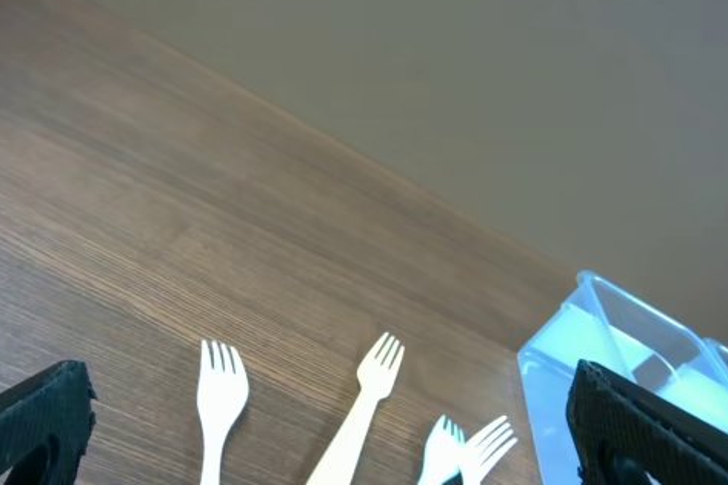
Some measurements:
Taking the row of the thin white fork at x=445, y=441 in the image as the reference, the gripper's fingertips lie above it.
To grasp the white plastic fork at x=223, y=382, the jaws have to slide left.
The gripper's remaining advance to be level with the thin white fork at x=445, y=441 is 15 cm.
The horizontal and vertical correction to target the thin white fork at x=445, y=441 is 7 cm to the right and 20 cm down.
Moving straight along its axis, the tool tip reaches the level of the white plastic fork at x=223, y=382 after 13 cm.
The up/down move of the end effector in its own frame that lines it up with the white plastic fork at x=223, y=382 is 13 cm down.
